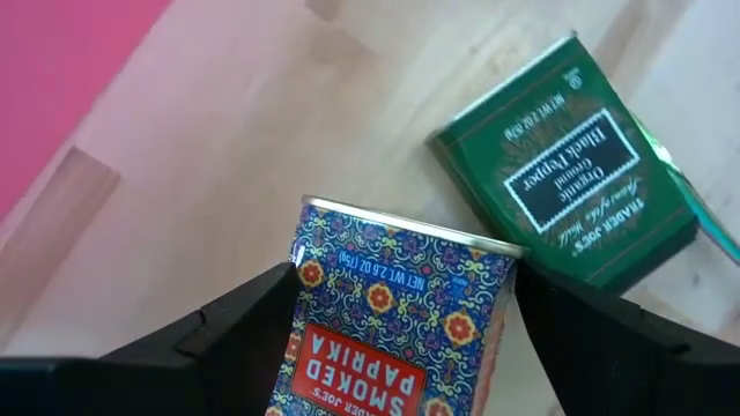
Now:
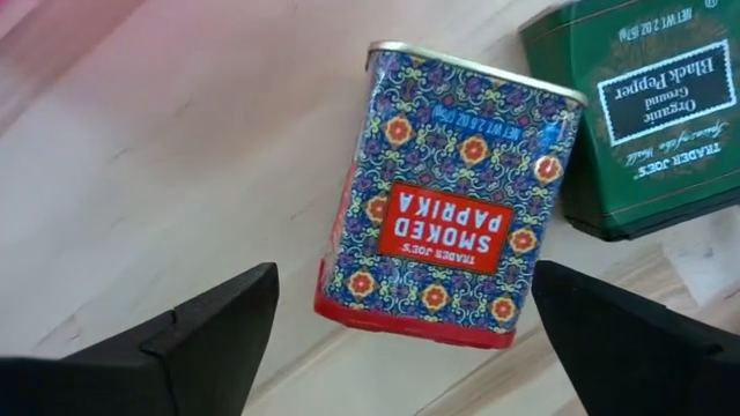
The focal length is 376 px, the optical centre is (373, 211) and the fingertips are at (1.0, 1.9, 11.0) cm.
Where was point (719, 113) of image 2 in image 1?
[628, 172]
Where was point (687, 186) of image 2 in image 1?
[629, 246]
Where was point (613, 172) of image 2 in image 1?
[551, 256]
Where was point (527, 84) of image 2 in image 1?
[422, 232]
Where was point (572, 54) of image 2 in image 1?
[471, 164]
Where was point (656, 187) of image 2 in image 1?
[599, 256]
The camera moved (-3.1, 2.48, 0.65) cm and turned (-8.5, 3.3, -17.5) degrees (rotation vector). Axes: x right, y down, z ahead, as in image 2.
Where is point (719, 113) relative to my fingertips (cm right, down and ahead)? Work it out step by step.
Match in image 1: (628, 172)
Lens distortion: small
Without the rotation = (628, 172) rotated by (8.5, -3.3, 17.5) degrees = (609, 192)
Disparity in x = 609 - 719 = -110 px
Pixels from centre = 609 - 373 = 236 px
Depth = (focal length × move right - pixels from centre × move ahead) / disparity = (376 × (-3.1) - 236 × 0.65) / (-110) = (-1165.6 - 153.4) / (-110) = -1319 / (-110) = 12.0 cm
Right of the camera ≈ 11.2 cm
Down from the camera ≈ -3.2 cm
Offset = (right, down, depth) - fingertips = (11.2, -3.2, 12.0) - (1.0, 1.9, 11.0) = (10.2, -5.1, 1.0) cm
Between the fingers? no
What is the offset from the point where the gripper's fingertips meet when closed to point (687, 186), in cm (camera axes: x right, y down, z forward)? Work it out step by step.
Match in image 1: (629, 246)
Lens distortion: small
Without the rotation = (629, 246) rotated by (8.5, -3.3, 17.5) degrees = (582, 259)
Disparity in x = 582 - 687 = -105 px
Pixels from centre = 582 - 373 = 209 px
Depth = (focal length × move right - pixels from centre × move ahead) / disparity = (376 × (-3.1) - 209 × 0.65) / (-105) = (-1165.6 - 135.85) / (-105) = -1301.45 / (-105) = 12.4 cm
Right of the camera ≈ 10.5 cm
Down from the camera ≈ -0.8 cm
Offset = (right, down, depth) - fingertips = (10.5, -0.8, 12.4) - (1.0, 1.9, 11.0) = (9.5, -2.7, 1.4) cm
Between the fingers? no
